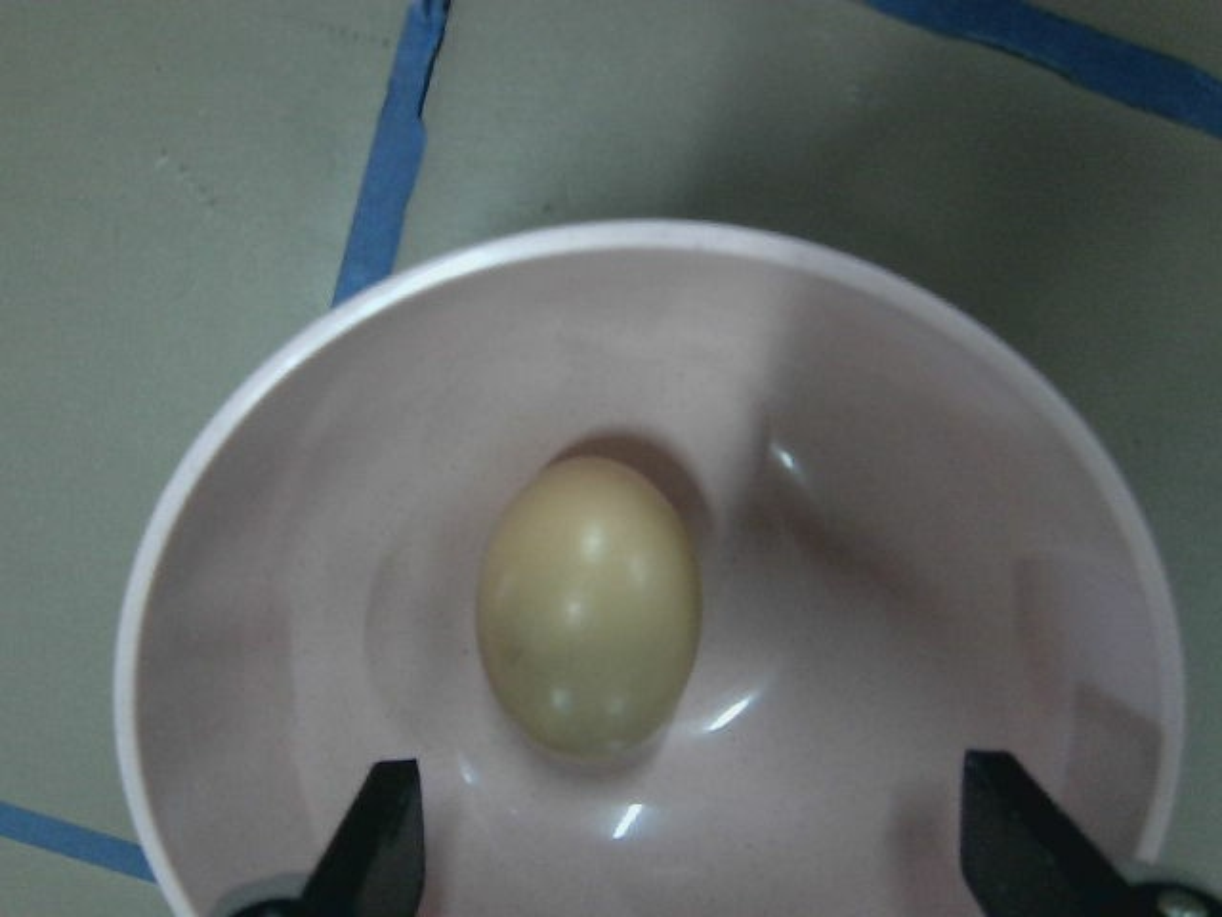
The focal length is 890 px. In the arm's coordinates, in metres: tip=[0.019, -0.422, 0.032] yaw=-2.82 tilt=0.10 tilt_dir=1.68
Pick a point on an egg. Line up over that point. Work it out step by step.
Egg: pixel (587, 616)
Where the gripper would land: (678, 701)
Error right in the picture ≈ -0.017 m
Error up in the picture ≈ 0.031 m
Picture right, in the arm's axes = (cos(yaw), sin(yaw)) = (cos(-2.82), sin(-2.82)) = (-0.949, -0.316)
Picture up, in the arm's axes = (-sin(yaw), cos(yaw)) = (0.316, -0.949)
Move = error right × picture right + error up × picture up = -0.017 × (-0.949, -0.316) + 0.031 × (0.316, -0.949) = (0.026, -0.024) m
Target = tip + move = (0.019, -0.422) + (0.026, -0.024) = (0.045, -0.446) m
Length of the move = √(0.026² + (-0.024)²) = 0.035 m
Lined up before moving (within 0.02 m)? 0.035 ≥ 0.02, so no
